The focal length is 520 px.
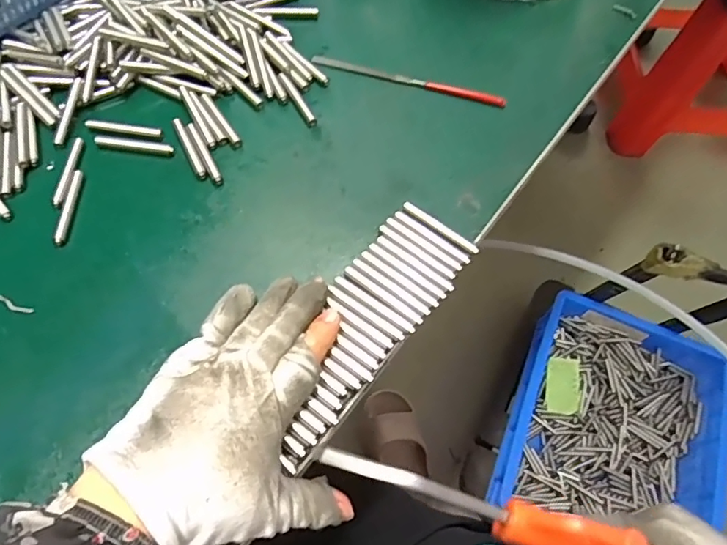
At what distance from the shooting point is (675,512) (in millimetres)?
290

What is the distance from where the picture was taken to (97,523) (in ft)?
0.667

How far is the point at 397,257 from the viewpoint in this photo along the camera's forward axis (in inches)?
13.44

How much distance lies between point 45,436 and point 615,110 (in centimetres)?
154.4

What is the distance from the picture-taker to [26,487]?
10.37 inches

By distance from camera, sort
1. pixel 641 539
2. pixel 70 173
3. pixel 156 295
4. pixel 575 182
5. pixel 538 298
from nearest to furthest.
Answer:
pixel 641 539, pixel 156 295, pixel 70 173, pixel 538 298, pixel 575 182

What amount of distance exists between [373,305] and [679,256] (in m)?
0.546

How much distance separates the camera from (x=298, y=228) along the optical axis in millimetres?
353

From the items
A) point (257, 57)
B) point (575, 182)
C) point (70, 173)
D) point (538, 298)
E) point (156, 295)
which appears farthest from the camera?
point (575, 182)

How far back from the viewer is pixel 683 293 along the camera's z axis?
107.7cm

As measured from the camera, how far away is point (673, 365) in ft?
3.298

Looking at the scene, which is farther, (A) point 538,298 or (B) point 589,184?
(B) point 589,184

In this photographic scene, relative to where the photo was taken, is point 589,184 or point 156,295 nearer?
point 156,295

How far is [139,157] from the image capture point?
14.61 inches

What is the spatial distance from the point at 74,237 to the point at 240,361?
16.1 centimetres

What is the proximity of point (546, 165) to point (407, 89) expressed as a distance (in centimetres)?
107.2

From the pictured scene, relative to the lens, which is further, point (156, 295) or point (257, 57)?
point (257, 57)

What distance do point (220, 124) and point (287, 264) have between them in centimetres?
13.0

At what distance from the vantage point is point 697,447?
3.045 ft

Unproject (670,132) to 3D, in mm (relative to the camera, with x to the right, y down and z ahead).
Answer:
(805, -371, 1422)

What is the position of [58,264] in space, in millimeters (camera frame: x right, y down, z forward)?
(-199, -6, 327)

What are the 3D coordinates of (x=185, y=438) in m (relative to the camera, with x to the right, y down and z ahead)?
(-0.084, 0.078, 0.239)

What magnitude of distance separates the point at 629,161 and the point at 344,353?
4.511 ft
